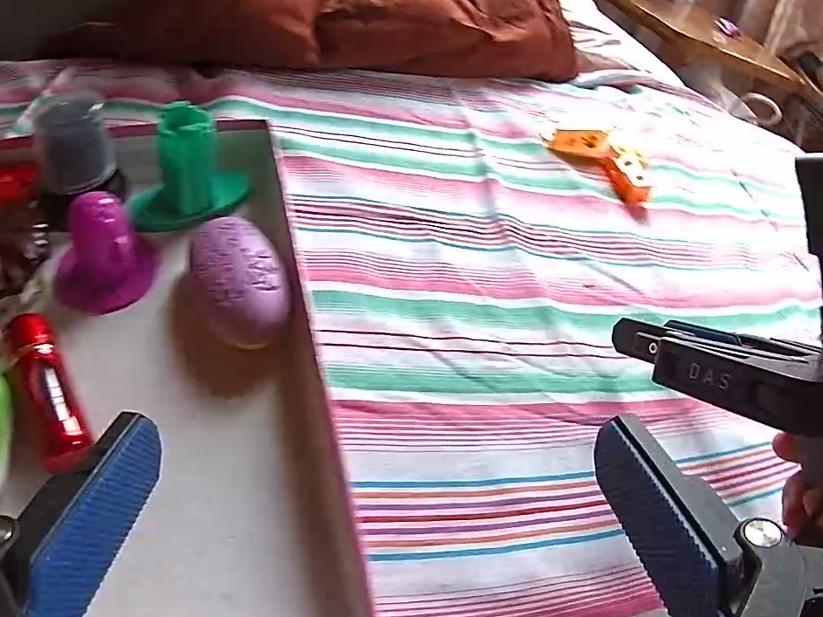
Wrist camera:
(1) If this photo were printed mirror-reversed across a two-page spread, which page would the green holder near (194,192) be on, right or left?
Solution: right
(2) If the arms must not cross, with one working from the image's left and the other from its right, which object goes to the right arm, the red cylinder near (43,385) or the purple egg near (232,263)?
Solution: the purple egg
